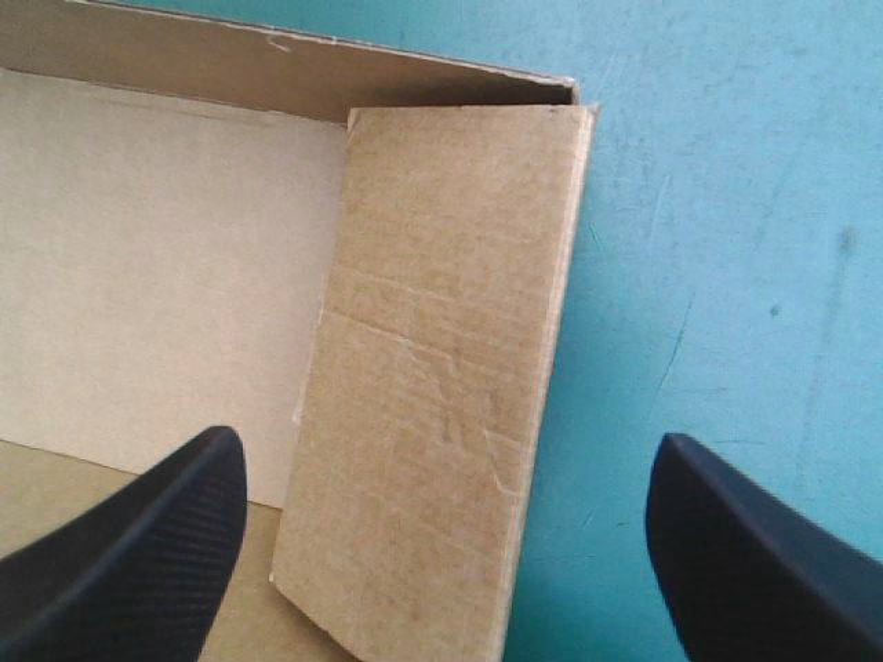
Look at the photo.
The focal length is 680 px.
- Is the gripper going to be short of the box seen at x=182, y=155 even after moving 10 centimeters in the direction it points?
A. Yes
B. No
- A.
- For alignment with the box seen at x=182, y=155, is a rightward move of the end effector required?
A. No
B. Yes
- A.
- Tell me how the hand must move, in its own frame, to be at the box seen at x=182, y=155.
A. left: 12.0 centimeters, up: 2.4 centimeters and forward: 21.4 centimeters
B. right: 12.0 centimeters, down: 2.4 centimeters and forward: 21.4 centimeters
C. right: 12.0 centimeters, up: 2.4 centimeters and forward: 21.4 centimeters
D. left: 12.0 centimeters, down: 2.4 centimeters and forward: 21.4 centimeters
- A.
